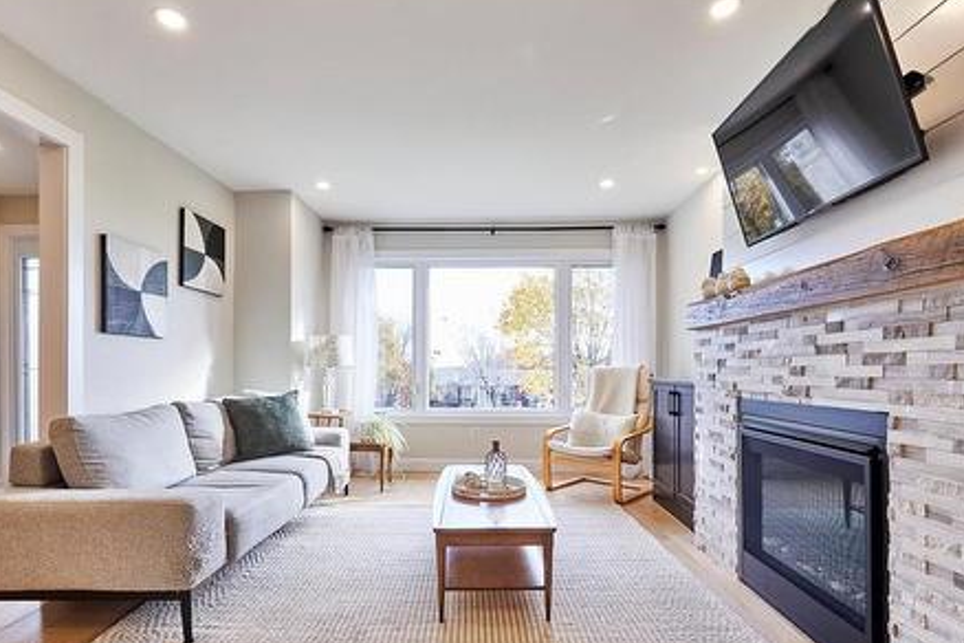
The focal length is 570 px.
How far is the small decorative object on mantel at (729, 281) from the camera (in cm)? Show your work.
Opposite edges: (700, 293), (750, 276)
Physical span ≈ 25.2 cm
Span in pixels = sqrt((750 - 700)^2 + (293 - 276)^2) = 53 px
Depth = focal length * physical span / span in pixels = 570 * 25.2 / 53 = 271.0 cm
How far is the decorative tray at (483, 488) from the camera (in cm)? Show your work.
Opposite edges: (452, 484), (526, 493)
Physical span ≈ 35.7 cm
Span in pixels = sqrt((526 - 452)^2 + (493 - 484)^2) = 75 px
Depth = focal length * physical span / span in pixels = 570 * 35.7 / 75 = 271.3 cm
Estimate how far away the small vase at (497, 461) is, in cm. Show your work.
Opposite edges: (495, 439), (495, 489)
Physical span ≈ 25.7 cm
Span in pixels = 489 - 439 = 50 px
Depth = focal length * physical span / span in pixels = 570 * 25.7 / 50 = 293.0 cm
